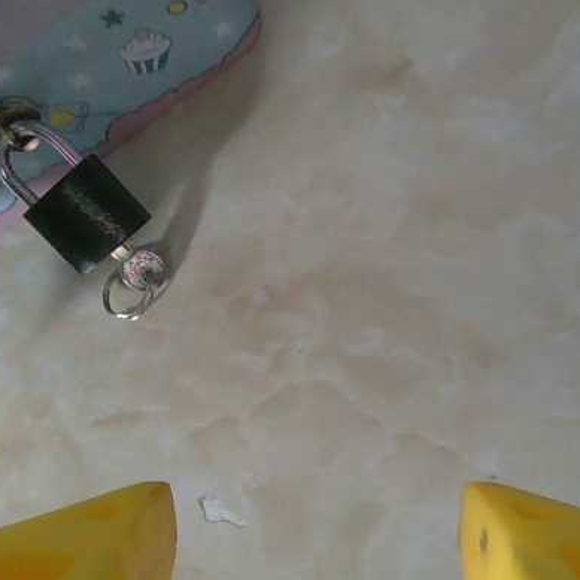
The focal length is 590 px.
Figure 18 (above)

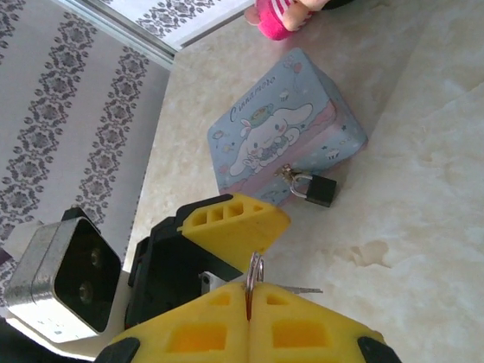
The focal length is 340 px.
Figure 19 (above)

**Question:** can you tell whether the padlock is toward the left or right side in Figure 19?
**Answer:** right

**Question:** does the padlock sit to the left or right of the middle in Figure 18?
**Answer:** left

